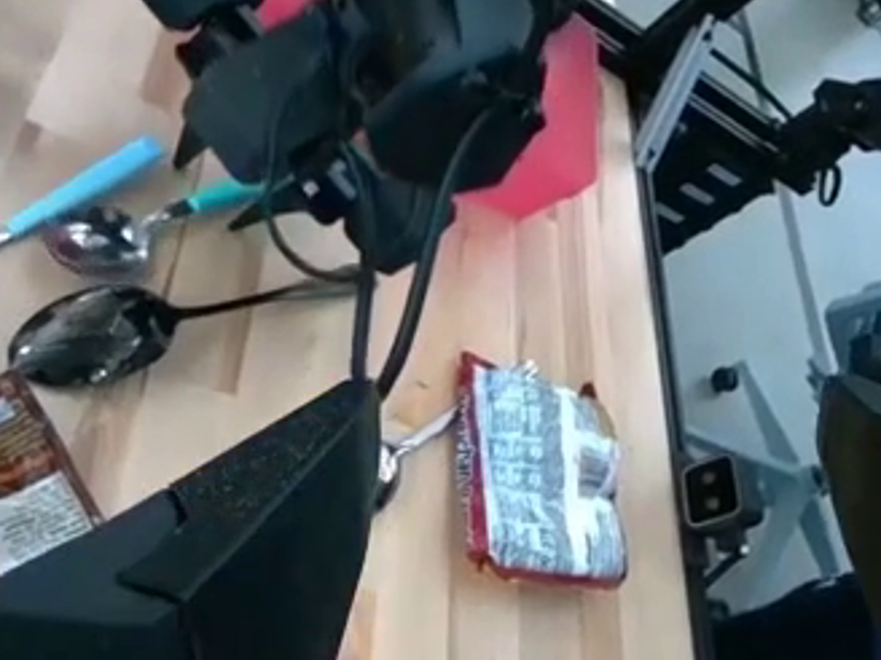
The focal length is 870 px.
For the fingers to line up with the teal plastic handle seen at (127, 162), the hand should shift 8 inches to the left.
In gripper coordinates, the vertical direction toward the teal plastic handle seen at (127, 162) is down.
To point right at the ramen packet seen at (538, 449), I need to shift 0 inches to the left and 9 inches down.
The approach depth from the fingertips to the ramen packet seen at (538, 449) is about 13 inches.
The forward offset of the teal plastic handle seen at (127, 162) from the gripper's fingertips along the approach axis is 13 inches.
